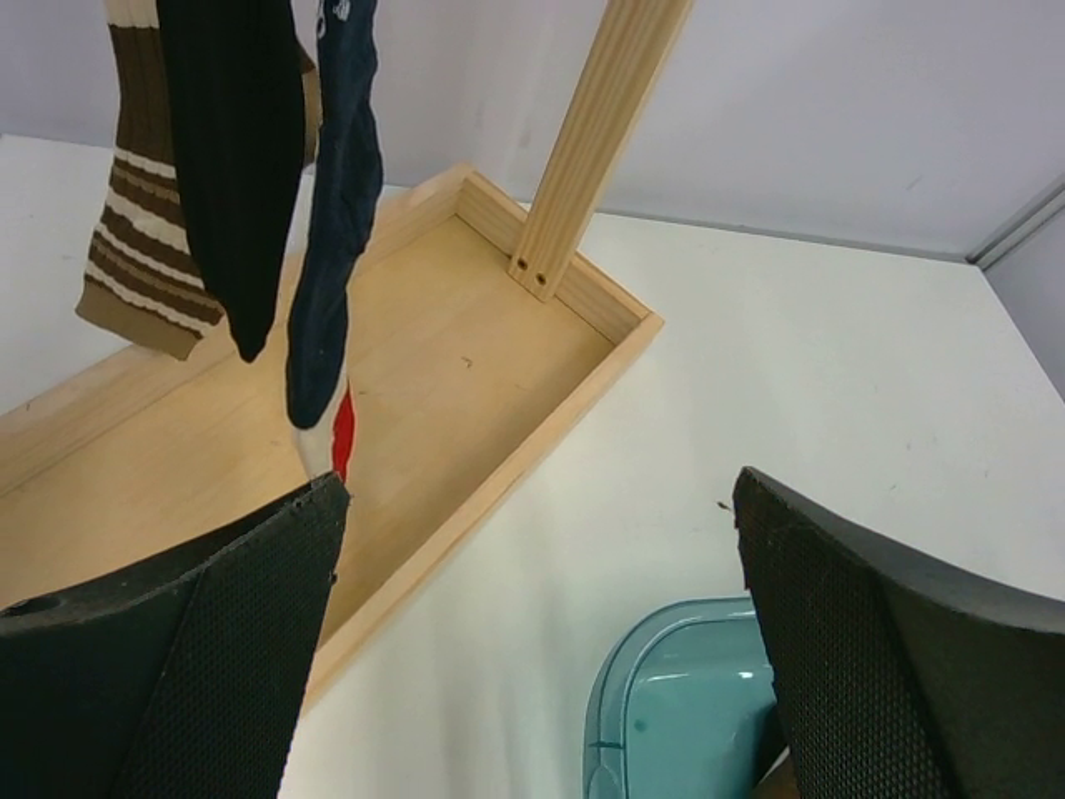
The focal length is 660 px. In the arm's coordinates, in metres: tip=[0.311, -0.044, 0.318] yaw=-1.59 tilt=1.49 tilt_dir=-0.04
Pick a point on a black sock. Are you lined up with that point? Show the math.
Black sock: pixel (230, 50)
Spot straight below the gripper: (394, 713)
Gap right in the picture ≈ -0.109 m
Gap up in the picture ≈ 0.164 m
Picture right, in the arm's axes = (cos(yaw), sin(yaw)) = (cos(-1.59), sin(-1.59)) = (-0.019, -1.000)
Picture up, in the arm's axes = (-sin(yaw), cos(yaw)) = (1.000, -0.019)
Move = gap right × picture right + gap up × picture up = -0.109 × (-0.019, -1.000) + 0.164 × (1.000, -0.019) = (0.166, 0.106) m
Target = tip + move = (0.311, -0.044) + (0.166, 0.106) = (0.477, 0.062) m
Distance to move = √(0.166² + 0.106²) = 0.197 m
Lined up (within 0.02 m)? 0.197 ≥ 0.02, so no
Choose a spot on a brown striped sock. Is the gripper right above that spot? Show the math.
Brown striped sock: pixel (145, 295)
Spot straight below the gripper: (394, 713)
Gap right in the picture ≈ -0.176 m
Gap up in the picture ≈ 0.187 m
Picture right, in the arm's axes = (cos(yaw), sin(yaw)) = (cos(-1.59), sin(-1.59)) = (-0.019, -1.000)
Picture up, in the arm's axes = (-sin(yaw), cos(yaw)) = (1.000, -0.019)
Move = gap right × picture right + gap up × picture up = -0.176 × (-0.019, -1.000) + 0.187 × (1.000, -0.019) = (0.190, 0.172) m
Target = tip + move = (0.311, -0.044) + (0.190, 0.172) = (0.501, 0.128) m
Distance to move = √(0.190² + 0.172²) = 0.256 m
Lined up (within 0.02 m)? 0.256 ≥ 0.02, so no
